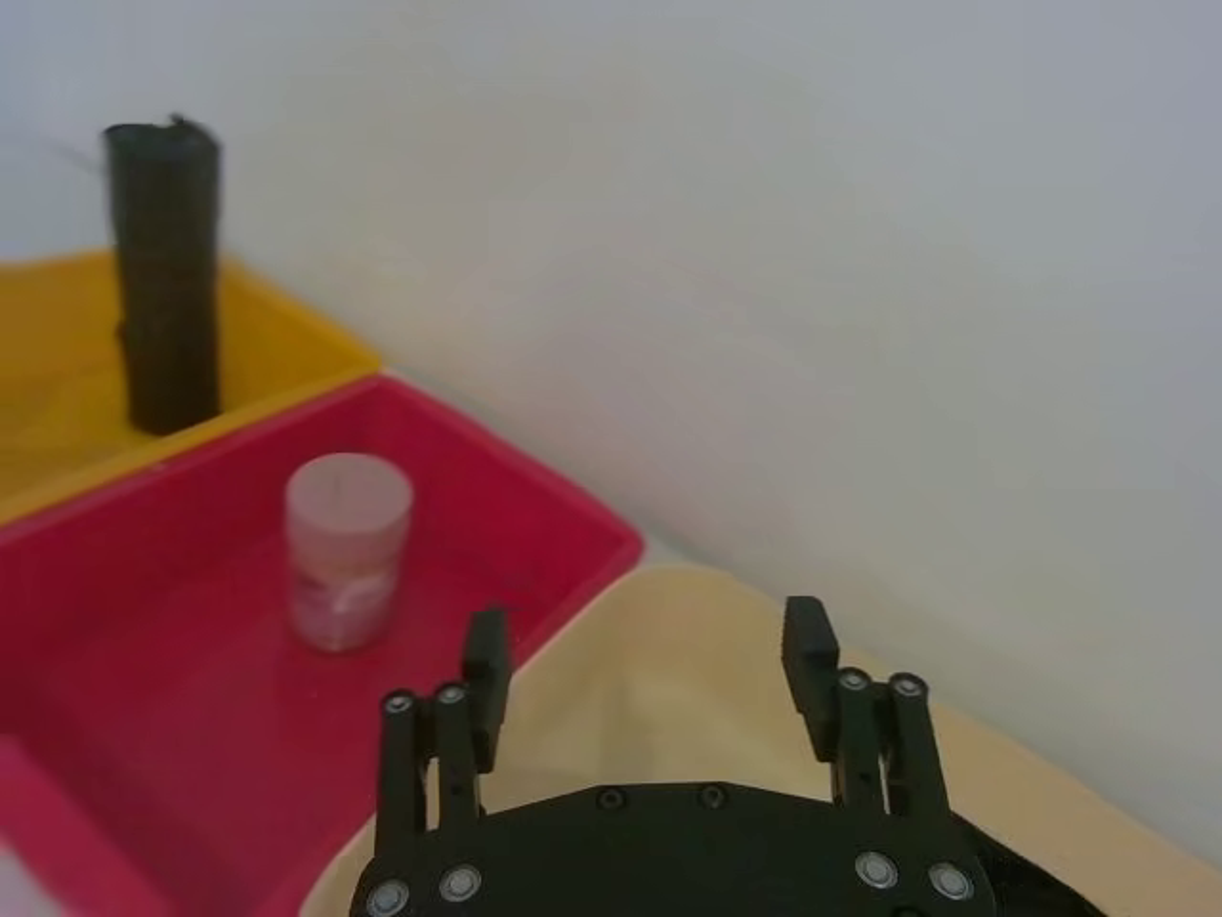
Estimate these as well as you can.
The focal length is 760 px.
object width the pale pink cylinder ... 44 mm
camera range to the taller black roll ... 334 mm
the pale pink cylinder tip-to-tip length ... 88 mm
